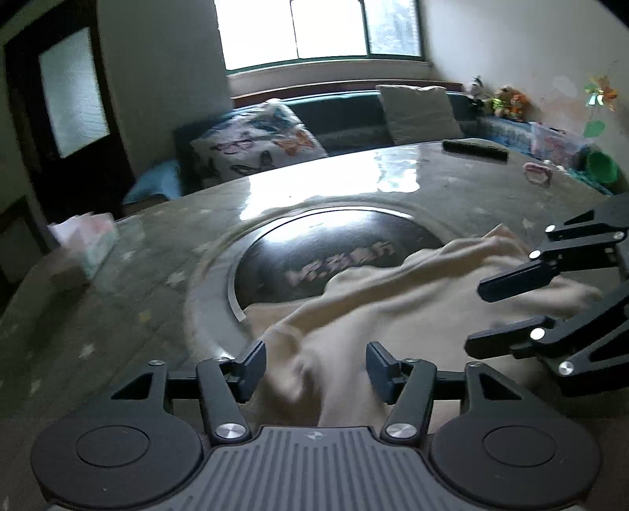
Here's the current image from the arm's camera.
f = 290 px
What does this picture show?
It shows black robot grippers near a crumpled cream cloth on a round table in a room with a blue sofa.
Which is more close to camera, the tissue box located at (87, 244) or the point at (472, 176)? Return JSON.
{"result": "tissue box located at (87, 244)"}
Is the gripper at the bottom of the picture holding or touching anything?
Its open fingers are right by the cream cloth, but it doesn't clearly have hold of it.
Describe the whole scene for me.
A large round table with a dark circular centre fills much of the view, and a crumpled cream cloth lies on it between black gripper parts at the bottom and right. Behind it is a blue sofa with a patterned cushion and a plain pale one, under a bright window. There is a dark door with a glass panel on the left, and toys and a pinwheel are on the right.
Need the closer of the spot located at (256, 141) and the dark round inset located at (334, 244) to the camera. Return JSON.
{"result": "dark round inset"}
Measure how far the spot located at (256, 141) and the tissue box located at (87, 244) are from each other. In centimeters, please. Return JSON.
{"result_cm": 127.2}
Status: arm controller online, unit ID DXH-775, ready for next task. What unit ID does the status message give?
DXH-775
